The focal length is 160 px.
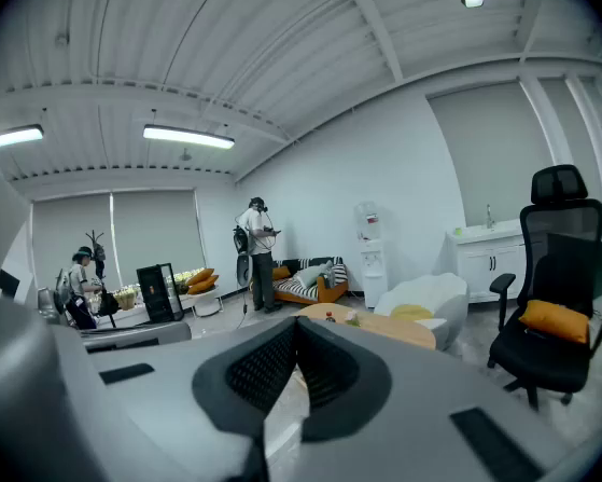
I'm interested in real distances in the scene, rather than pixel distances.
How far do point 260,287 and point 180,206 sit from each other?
7.791 ft

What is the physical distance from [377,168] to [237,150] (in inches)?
95.12

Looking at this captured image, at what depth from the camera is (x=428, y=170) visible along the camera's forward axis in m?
1.502

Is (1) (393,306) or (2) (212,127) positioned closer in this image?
(1) (393,306)

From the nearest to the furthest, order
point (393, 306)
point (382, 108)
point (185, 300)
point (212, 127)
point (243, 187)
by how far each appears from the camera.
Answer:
point (393, 306) → point (382, 108) → point (212, 127) → point (185, 300) → point (243, 187)

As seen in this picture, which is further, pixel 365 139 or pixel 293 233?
pixel 293 233

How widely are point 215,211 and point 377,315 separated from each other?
3535 millimetres

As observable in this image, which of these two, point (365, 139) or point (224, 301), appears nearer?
point (365, 139)

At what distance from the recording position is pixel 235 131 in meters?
2.108

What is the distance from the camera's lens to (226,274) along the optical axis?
3.361 meters

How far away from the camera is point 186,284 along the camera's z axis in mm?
2250

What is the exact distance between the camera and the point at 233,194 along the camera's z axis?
3633 mm

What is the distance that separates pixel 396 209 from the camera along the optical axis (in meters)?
1.811

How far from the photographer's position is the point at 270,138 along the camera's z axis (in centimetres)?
225.8

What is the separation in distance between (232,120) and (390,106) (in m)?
2.024

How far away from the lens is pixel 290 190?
9.096 ft

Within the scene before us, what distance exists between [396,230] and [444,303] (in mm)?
1081

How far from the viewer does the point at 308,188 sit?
2.540 m

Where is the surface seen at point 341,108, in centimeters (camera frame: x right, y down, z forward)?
(56.6, -182.1, 183.1)

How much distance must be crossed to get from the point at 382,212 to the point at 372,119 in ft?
4.159

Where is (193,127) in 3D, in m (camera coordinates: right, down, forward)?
(-1.450, -1.521, 1.680)

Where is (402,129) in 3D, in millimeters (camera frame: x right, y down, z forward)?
(1239, -1351, 1565)

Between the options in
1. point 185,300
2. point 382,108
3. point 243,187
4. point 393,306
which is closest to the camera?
point 393,306
